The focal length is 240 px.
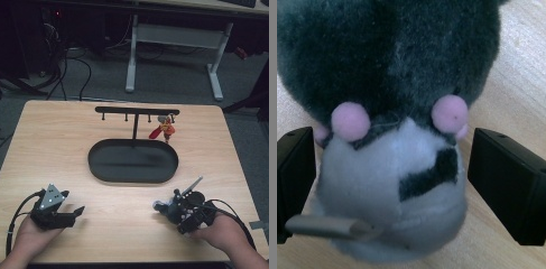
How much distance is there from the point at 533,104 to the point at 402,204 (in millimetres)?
84

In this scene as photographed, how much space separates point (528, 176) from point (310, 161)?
0.069 metres

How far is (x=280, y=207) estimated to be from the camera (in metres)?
0.062

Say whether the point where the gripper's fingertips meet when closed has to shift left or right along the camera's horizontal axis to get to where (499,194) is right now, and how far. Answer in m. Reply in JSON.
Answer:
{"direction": "right", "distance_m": 0.037}

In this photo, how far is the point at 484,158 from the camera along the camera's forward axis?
91mm

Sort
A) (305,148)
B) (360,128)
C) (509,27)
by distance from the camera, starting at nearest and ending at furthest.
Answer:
(360,128) → (305,148) → (509,27)

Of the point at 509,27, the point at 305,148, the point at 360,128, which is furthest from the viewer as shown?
the point at 509,27

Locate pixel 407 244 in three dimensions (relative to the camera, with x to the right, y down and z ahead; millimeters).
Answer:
(-1, 31, 68)

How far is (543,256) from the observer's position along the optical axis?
0.129 metres

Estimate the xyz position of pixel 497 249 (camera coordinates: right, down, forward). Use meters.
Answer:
(0.042, 0.057, 0.130)

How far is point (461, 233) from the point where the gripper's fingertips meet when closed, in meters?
0.056

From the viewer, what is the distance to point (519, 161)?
0.245 feet

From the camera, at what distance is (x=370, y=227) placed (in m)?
0.055

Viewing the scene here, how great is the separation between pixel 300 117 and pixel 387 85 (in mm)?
64

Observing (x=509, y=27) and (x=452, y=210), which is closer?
(x=452, y=210)

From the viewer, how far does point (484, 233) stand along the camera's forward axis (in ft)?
0.417

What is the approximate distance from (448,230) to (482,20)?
58 mm

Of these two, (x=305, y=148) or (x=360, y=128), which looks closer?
(x=360, y=128)

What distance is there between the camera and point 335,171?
5.7 centimetres

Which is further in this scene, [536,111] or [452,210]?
[536,111]

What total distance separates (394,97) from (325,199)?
3.2 cm

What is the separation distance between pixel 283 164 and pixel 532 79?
0.349 feet

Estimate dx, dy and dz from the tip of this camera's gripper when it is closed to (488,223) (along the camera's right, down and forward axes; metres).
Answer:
(0.046, 0.037, 0.014)

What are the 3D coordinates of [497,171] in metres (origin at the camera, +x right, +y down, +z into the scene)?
(0.027, 0.012, 0.084)

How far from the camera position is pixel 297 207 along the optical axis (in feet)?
0.235

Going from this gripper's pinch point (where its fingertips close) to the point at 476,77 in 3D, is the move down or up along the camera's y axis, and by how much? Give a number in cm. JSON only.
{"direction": "up", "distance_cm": 2.0}

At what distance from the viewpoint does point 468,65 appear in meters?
0.069
